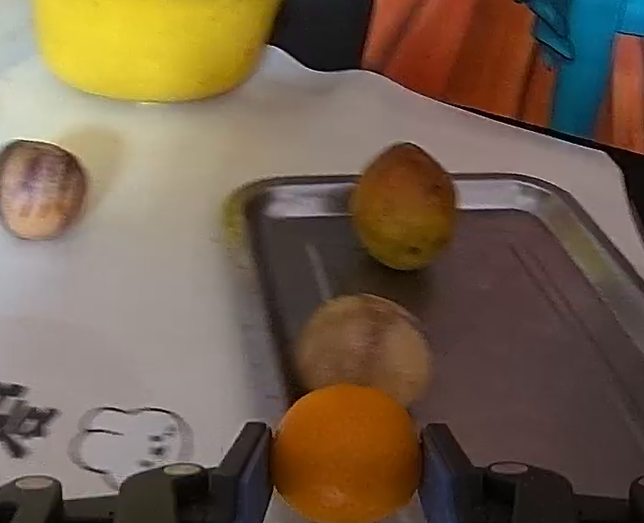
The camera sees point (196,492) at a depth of 10 centimetres.
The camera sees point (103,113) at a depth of 43 centimetres.
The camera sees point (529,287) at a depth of 33 centimetres.
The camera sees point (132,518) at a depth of 8 centimetres.
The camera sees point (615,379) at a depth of 28 centimetres.
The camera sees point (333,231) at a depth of 36 centimetres.
